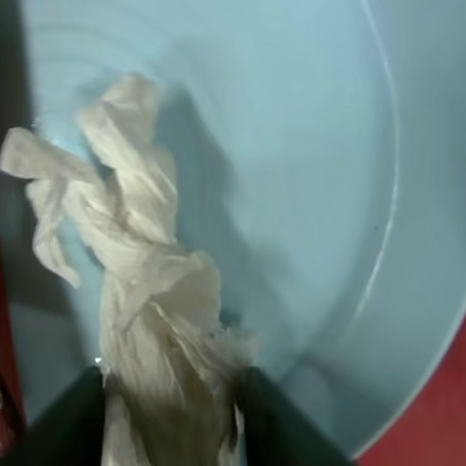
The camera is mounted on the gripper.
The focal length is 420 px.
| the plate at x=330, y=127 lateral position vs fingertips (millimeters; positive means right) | 33 |
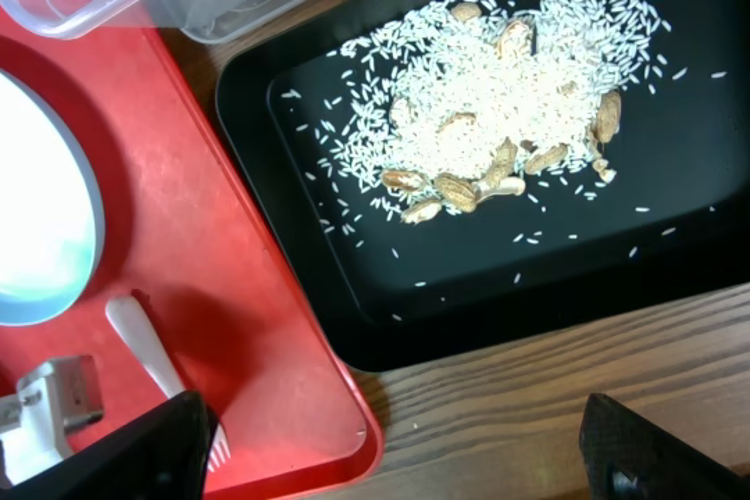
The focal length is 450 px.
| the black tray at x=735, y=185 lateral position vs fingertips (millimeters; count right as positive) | 181 |
